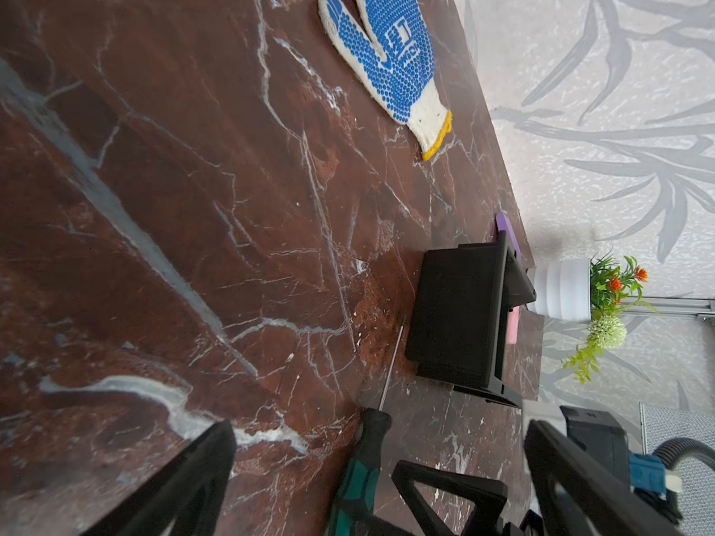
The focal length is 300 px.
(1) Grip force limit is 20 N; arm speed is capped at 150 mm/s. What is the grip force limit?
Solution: 20 N
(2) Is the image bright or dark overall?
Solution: Moderately lit, fairly bright
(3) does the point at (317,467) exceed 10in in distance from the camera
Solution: No.
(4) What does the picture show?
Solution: A marbled reddish-brown surface holds a blue and white glove, a black box-like object, a screwdriver and a potted plant next to a patterned wall.
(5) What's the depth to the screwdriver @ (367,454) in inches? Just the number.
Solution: 7.9
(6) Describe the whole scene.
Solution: The camera looks across a reddish-brown marbled surface with pale veins, tilted sideways in the view. A glove, a black box-like object, a green and black screwdriver and a white pot with flowers are on it, with a pale leaf-patterned wall behind. Dark gripper fingers show at the bottom edge.
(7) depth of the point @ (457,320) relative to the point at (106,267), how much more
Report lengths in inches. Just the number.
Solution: 5.0
